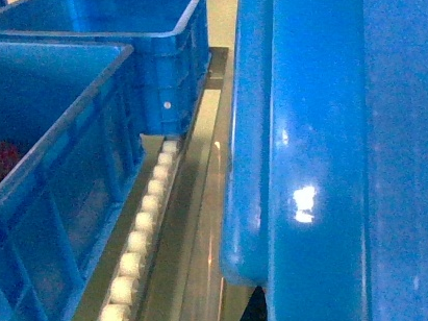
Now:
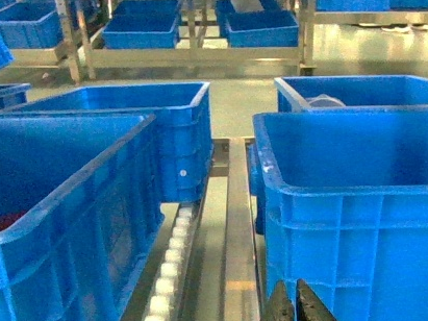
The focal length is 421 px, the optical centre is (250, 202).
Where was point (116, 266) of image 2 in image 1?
[82, 230]
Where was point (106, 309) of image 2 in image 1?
[72, 277]
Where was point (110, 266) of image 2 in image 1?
[73, 236]
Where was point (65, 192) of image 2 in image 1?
[2, 197]
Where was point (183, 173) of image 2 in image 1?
[168, 105]
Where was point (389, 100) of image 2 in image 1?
hidden
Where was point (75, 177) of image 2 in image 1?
[18, 169]
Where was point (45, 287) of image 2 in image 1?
out of view
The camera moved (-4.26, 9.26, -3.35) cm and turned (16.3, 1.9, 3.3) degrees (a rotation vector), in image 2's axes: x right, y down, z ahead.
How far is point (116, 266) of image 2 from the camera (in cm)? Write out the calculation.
Same point in image 1: (82, 230)
Lens distortion: small
Without the rotation = (82, 230) rotated by (-16.3, -1.9, -3.3) degrees = (59, 369)
Shift in y = 369 − 266 = 103 px
Pixels from centre = 369 − 202 = 167 px
Depth = (focal length × move down − pixels from centre × move ahead) / shift = (421 × 9.26 − 167 × (-3.35)) / 103 = (3898.46 − (-559.45)) / 103 = 4457.91 / 103 = 43.3 cm
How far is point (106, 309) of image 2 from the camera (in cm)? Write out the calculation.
Same point in image 1: (72, 277)
Lens distortion: small
Without the rotation = (72, 277) rotated by (-16.3, -1.9, -3.3) degrees = (45, 426)
Shift in y = 426 − 309 = 117 px
Pixels from centre = 426 − 202 = 224 px
Depth = (focal length × move down − pixels from centre × move ahead) / shift = (421 × 9.26 − 224 × (-3.35)) / 117 = (3898.46 − (-750.4)) / 117 = 4648.86 / 117 = 39.7 cm
